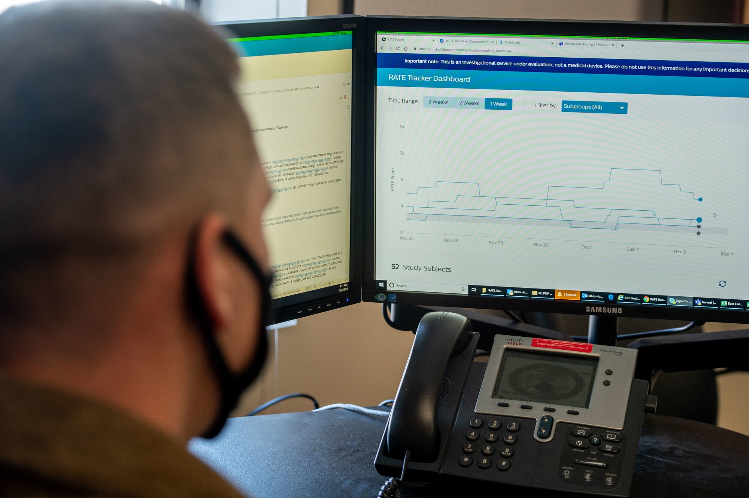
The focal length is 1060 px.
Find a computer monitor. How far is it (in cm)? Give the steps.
Location: (307, 152)
Edge pixels: (296, 20), (318, 312)
Span in the image = √((318 - 296)² + (312 - 20)²) = 293 px
Real span ≈ 32.0 cm
Depth = focal length · real span / span in the image = 1060 · 32.0 / 293 = 115.8 cm
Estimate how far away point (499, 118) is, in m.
1.153
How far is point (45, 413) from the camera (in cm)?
68.8
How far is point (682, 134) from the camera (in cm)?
112.5
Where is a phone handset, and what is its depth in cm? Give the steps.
Location: (425, 386)
Edge pixels: (401, 458), (446, 312)
Span in the image = √((446 - 401)² + (458 - 312)²) = 153 px
Real span ≈ 15.8 cm
Depth = focal length · real span / span in the image = 1060 · 15.8 / 153 = 109.5 cm
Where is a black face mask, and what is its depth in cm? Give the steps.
Location: (212, 346)
Edge pixels: (218, 433), (237, 238)
Span in the image = √((237 - 218)² + (433 - 238)²) = 196 px
Real span ≈ 14.4 cm
Depth = focal length · real span / span in the image = 1060 · 14.4 / 196 = 77.9 cm
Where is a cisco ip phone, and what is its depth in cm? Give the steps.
Location: (514, 413)
Edge pixels: (392, 406), (642, 419)
Span in the image = √((642 - 392)² + (419 - 406)²) = 250 px
Real span ≈ 25.7 cm
Depth = focal length · real span / span in the image = 1060 · 25.7 / 250 = 109.0 cm
